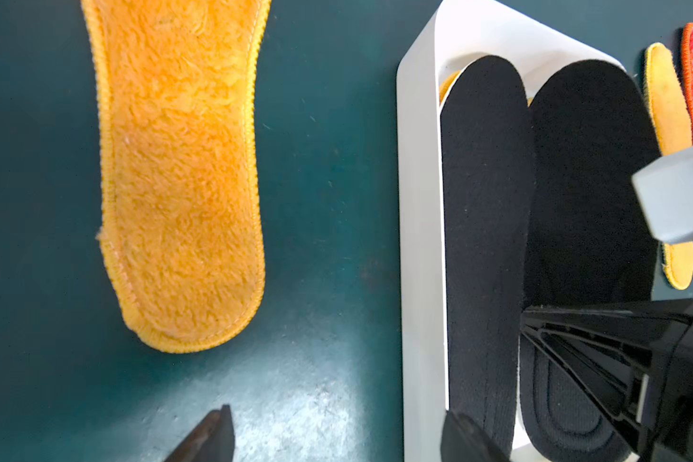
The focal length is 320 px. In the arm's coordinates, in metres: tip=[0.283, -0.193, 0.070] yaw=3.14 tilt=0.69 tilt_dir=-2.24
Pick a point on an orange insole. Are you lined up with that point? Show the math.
Orange insole: pixel (179, 172)
Spot straight below the gripper: (283, 374)
Error right in the image: about -0.045 m
Error up in the image: about 0.081 m
Image right, in the arm's axes = (cos(yaw), sin(yaw)) = (cos(3.14), sin(3.14)) = (-1.000, 0.002)
Image up, in the arm's axes = (-sin(yaw), cos(yaw)) = (-0.002, -1.000)
Move = error right * image right + error up * image up = -0.045 * (-1.000, 0.002) + 0.081 * (-0.002, -1.000) = (0.045, -0.081) m
New position = tip + move = (0.283, -0.193) + (0.045, -0.081) = (0.328, -0.274) m
Distance to move = sqrt(0.045^2 + (-0.081)^2) = 0.093 m
Lined up (within 0.02 m)? 0.093 >= 0.02, so no
